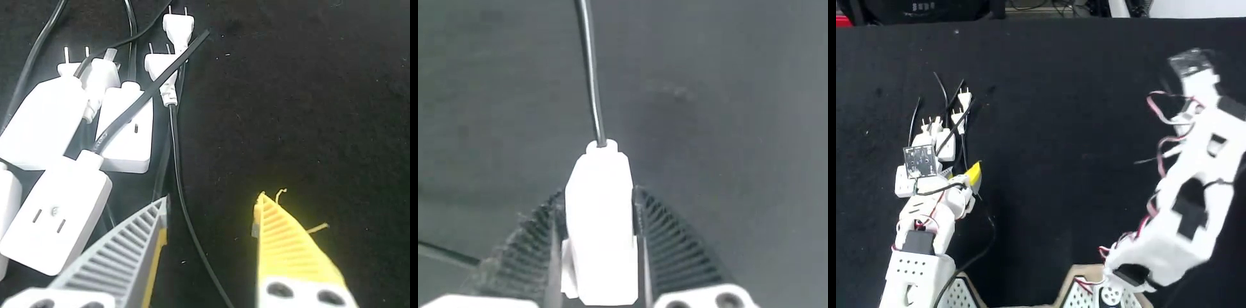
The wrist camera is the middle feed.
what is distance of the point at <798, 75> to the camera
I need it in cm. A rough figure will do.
23 cm
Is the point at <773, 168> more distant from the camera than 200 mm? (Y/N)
Y
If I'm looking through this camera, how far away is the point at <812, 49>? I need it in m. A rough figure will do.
0.23 m
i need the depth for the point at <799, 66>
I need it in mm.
231 mm
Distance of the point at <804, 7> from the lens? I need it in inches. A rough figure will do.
9 in
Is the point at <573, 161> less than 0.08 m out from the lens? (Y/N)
N
